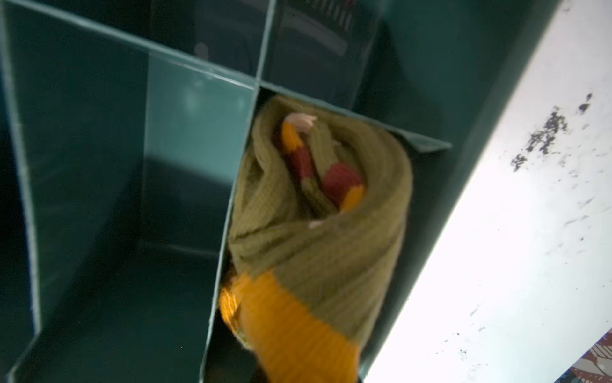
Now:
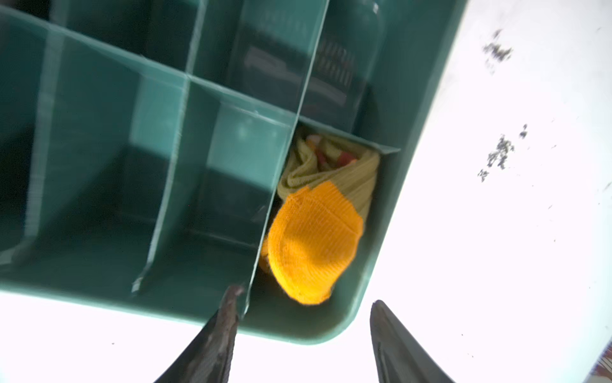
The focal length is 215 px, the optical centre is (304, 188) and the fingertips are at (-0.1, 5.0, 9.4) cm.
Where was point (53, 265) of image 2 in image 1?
out of view
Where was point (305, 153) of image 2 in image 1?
[263, 160]
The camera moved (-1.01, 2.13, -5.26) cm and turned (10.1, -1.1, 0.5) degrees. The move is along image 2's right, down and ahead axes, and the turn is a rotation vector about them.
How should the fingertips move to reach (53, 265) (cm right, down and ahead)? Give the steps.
Match in image 1: out of view, so can't triangulate
Depth by eye ≈ 11.9 cm
Right of the camera ≈ -14.0 cm
Down from the camera ≈ 4.0 cm
From the fingertips = (right, down, depth) - fingertips = (-14.0, 4.0, 11.9) - (-0.1, 5.0, 9.4) = (-13.9, -1.0, 2.5) cm
Would closing now pinch that exact spot? no
